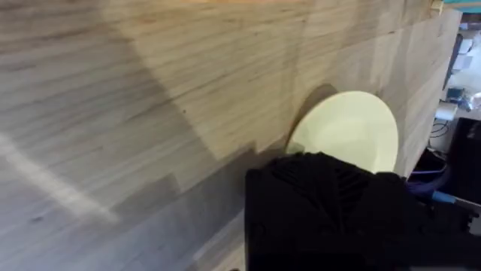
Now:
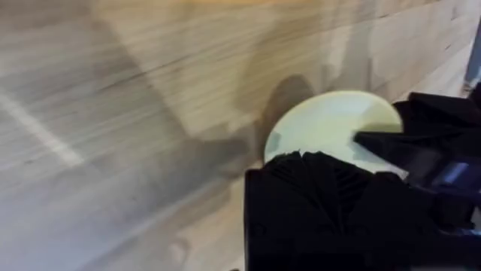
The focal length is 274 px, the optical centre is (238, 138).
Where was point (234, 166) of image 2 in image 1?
hidden
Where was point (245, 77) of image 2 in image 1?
[277, 96]
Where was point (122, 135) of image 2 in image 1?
[151, 172]
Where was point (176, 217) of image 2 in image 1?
[201, 260]
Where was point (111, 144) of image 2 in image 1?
[138, 184]
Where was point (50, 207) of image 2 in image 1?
out of view
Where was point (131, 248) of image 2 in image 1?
out of view
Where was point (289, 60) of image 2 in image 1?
[316, 77]
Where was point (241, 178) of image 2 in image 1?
hidden
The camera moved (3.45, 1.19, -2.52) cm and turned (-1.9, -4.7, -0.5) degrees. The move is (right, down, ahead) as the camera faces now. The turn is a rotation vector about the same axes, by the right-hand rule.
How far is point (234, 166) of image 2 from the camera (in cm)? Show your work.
Same point in image 1: hidden, so can't triangulate
Depth by eye ~ 21.8 cm
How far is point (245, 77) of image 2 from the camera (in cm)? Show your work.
Same point in image 1: (277, 96)
Lens distortion: small
Corrected for the turn = (277, 96) rotated by (1.9, 4.7, 0.5) degrees = (301, 86)
Disparity in x = 301 - 245 = 56 px
Pixels from centre = 301 - 238 = 63 px
Depth = (focal length * move right - pixels from centre * move ahead) / disparity = (274 * 3.45 - 63 * (-2.52)) / 56 = (945.3 - (-158.76)) / 56 = 1104.06 / 56 = 19.7 cm
